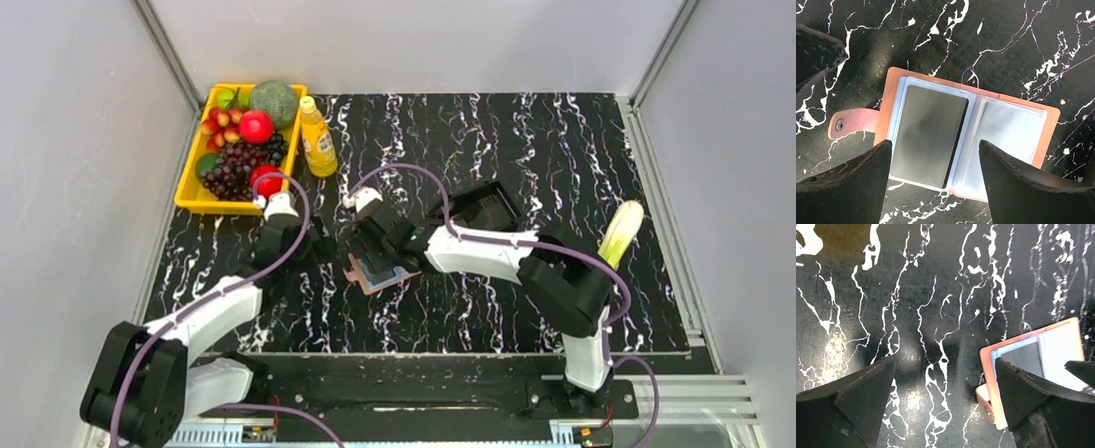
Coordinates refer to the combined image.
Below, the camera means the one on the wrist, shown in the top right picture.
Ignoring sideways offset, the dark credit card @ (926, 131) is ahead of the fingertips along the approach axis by 2.2 cm.
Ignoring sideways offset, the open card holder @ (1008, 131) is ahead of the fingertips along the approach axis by 2.3 cm.
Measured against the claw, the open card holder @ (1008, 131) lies right.
